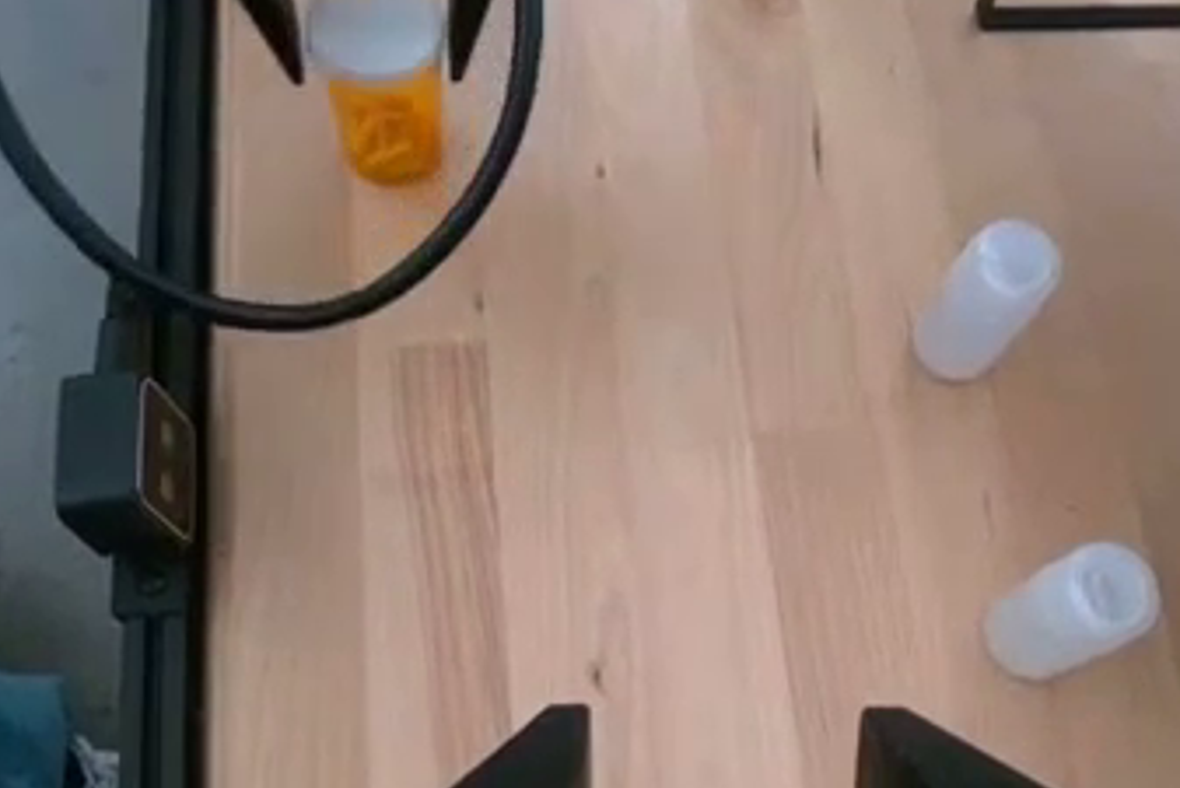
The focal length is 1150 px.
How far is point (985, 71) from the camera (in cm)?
47.7
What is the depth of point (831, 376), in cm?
42.6
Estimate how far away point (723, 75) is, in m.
0.464
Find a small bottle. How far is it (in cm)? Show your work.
Position in the image: (999, 281)
Opposite edges: (937, 377), (1036, 228)
Apparent span = √((1036 - 937)² + (377 - 228)²) = 179 px
Physical span ≈ 6.4 cm
Depth = focal length · physical span / apparent span = 1150 · 6.4 / 179 = 41.1 cm
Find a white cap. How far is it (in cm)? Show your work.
Position in the image: (376, 26)
Opposite edges: (309, 33), (442, 33)
Apparent span = 442 - 309 = 133 px
Physical span ≈ 4.3 cm
Depth = focal length · physical span / apparent span = 1150 · 4.3 / 133 = 37.2 cm
